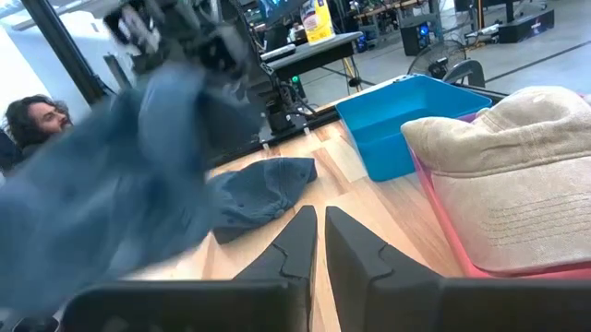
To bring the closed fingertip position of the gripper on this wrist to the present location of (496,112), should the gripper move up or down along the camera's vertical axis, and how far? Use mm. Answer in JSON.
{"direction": "up", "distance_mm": 72}

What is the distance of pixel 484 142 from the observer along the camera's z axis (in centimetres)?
23.6

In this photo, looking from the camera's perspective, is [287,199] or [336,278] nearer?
[336,278]

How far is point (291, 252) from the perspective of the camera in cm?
6.9

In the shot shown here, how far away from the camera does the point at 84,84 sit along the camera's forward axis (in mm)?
650

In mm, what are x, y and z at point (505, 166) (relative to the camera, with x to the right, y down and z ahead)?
(161, -1, 224)

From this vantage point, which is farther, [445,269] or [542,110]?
[445,269]

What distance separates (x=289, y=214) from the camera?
1.477 feet

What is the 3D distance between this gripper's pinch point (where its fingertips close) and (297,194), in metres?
0.38

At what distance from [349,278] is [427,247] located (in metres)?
0.27

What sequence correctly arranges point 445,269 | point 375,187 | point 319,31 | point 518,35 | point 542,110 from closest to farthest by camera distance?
point 542,110, point 445,269, point 375,187, point 319,31, point 518,35

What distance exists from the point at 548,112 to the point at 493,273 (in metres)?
0.14

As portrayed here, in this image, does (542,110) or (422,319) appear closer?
(422,319)

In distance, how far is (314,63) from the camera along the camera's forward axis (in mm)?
1068

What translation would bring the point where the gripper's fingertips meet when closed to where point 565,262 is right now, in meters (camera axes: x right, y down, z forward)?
(0.148, 0.037, 0.063)

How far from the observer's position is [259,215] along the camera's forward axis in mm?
447

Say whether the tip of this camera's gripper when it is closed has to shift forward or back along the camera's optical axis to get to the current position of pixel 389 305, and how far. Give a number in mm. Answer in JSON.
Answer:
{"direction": "back", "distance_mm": 58}

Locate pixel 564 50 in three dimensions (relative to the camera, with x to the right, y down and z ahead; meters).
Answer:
(2.467, -1.067, 2.689)

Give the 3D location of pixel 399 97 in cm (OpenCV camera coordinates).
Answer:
(21.9, -14.5, 61.3)

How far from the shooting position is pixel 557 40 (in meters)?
2.98

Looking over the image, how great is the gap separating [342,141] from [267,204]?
23.1 cm

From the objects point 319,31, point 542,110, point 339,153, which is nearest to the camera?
point 542,110

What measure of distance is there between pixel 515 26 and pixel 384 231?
4.13 m

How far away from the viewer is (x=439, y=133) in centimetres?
27.4

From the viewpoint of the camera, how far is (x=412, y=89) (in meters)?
0.61

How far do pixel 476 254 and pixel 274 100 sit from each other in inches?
23.05

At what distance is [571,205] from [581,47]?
353.7 centimetres
